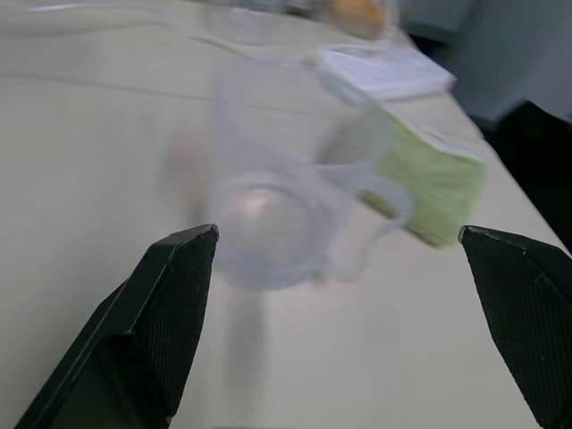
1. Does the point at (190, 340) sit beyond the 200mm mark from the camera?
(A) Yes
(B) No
(B) No
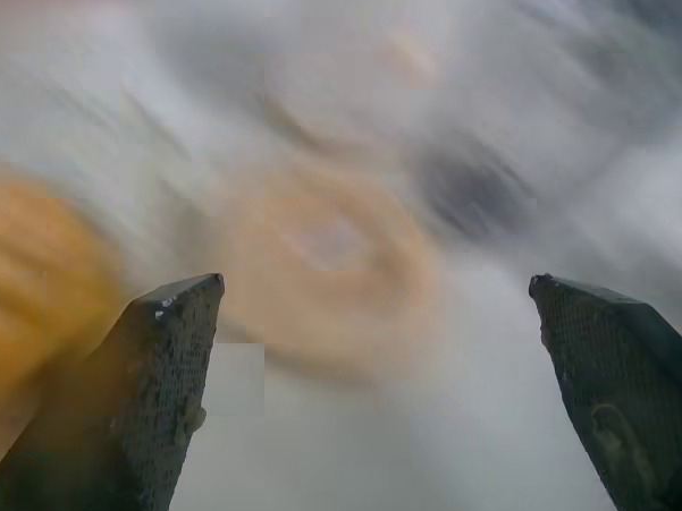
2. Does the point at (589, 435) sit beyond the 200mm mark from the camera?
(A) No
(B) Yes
(A) No
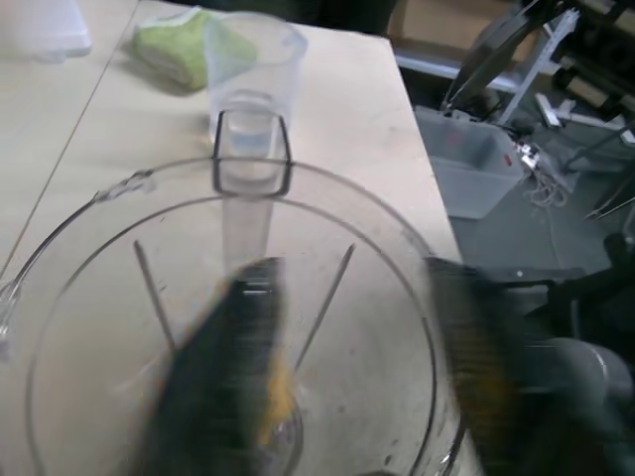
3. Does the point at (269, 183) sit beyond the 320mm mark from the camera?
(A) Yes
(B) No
(B) No
